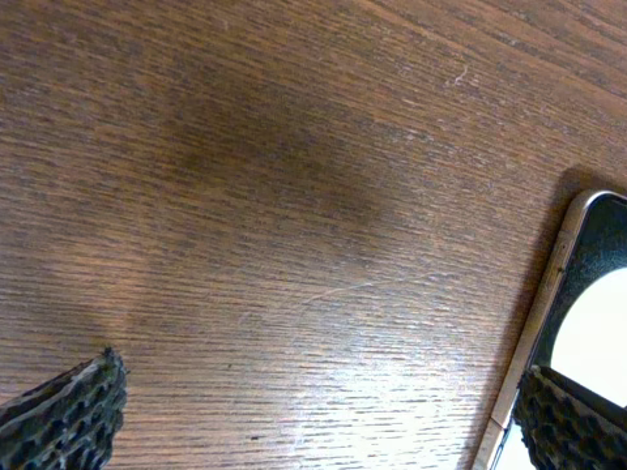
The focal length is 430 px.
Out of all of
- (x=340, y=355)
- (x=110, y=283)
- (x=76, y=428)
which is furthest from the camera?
(x=340, y=355)

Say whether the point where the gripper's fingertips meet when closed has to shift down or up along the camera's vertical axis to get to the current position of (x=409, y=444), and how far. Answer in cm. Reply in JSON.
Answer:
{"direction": "down", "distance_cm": 3.3}

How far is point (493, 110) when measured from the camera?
119 mm

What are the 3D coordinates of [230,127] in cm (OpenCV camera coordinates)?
(-1.9, -2.5, 10.0)

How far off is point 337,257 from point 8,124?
7.9cm

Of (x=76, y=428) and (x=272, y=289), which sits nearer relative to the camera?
(x=76, y=428)

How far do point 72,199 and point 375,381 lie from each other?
0.093 m

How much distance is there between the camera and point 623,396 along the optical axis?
5.94 inches

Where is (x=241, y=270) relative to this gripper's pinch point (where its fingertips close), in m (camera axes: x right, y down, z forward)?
(-0.021, -0.025, 0.012)

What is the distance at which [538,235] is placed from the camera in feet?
0.432

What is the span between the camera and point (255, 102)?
10.0 cm

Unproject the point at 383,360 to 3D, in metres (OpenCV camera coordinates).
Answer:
(0.021, 0.037, 0.124)

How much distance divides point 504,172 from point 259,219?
7.4 cm

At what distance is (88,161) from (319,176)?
0.172ft

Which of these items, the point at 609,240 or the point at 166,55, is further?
the point at 609,240

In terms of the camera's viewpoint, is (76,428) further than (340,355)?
No

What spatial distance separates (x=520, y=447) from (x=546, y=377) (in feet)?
0.241

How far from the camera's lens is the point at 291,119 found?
0.339ft

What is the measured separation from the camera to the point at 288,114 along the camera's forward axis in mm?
103

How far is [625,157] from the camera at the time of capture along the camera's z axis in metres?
0.136

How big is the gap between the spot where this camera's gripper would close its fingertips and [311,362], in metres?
0.023

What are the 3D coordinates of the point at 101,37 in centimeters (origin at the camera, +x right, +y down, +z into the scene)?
(-4.4, -4.1, 8.9)

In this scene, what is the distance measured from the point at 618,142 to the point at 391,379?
0.349 feet

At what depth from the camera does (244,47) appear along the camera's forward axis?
0.319 feet

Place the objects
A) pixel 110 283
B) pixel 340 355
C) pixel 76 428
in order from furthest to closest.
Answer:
1. pixel 340 355
2. pixel 110 283
3. pixel 76 428

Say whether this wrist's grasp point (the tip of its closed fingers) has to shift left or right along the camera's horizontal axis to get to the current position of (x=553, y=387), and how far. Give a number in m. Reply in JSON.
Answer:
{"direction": "right", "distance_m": 0.047}

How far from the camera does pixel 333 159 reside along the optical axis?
4.26 inches
